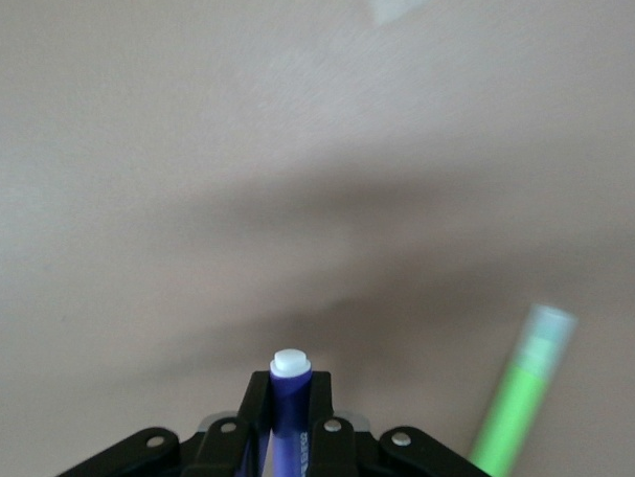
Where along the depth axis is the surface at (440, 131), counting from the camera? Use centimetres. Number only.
19.4
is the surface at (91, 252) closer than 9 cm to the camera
No
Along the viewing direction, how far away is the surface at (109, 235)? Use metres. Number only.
0.222
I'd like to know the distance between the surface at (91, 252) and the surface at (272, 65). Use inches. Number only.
5.6
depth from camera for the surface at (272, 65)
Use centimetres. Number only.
19.3
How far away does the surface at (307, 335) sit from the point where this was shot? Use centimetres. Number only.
22.7
